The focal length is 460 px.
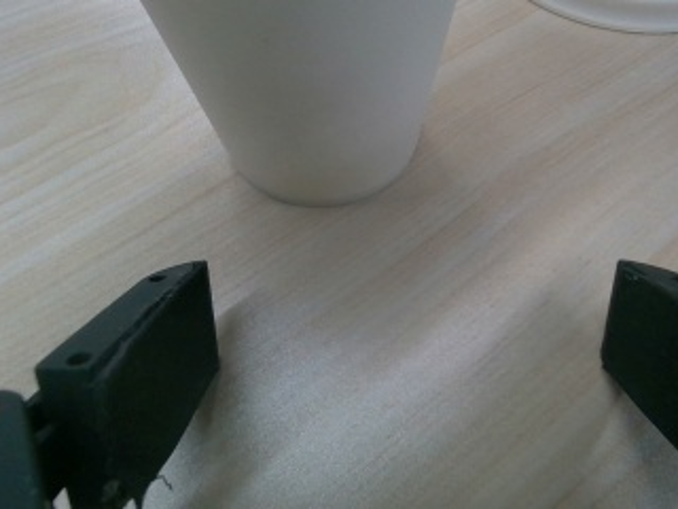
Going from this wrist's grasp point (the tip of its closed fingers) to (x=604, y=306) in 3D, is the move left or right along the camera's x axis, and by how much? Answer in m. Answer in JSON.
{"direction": "right", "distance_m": 0.050}

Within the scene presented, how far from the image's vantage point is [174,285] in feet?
0.267

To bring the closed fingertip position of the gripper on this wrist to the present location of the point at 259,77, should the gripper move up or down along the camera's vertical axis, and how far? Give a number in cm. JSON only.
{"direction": "up", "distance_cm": 4.1}

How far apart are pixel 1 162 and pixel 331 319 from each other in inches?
4.27

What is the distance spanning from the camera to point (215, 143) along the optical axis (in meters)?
0.140

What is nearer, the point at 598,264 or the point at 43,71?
the point at 598,264

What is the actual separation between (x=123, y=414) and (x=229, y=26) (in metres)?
0.061

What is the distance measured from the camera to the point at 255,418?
104 millimetres

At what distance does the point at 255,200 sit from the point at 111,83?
66mm

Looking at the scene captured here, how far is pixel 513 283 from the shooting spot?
114 mm

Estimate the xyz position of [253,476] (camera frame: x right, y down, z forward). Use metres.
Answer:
(-0.018, 0.047, 0.099)

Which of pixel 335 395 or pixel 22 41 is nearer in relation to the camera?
pixel 335 395

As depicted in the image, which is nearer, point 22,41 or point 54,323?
point 54,323

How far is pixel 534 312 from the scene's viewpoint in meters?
0.111

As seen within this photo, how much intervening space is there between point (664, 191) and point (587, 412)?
0.222ft

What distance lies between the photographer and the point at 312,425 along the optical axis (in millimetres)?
103

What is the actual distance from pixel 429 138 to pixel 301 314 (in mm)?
63

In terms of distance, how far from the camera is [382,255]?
11.9 cm

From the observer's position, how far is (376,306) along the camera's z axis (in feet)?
0.371

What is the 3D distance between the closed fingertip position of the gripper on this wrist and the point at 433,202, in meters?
0.026

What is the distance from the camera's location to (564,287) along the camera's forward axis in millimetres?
113

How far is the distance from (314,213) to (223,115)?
36 mm

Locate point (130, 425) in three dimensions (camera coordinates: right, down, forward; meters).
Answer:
(-0.029, 0.024, 0.065)

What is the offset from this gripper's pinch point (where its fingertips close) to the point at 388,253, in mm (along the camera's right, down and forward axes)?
(-3, -8, 6)

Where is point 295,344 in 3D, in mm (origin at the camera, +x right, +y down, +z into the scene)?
(-10, 22, 111)
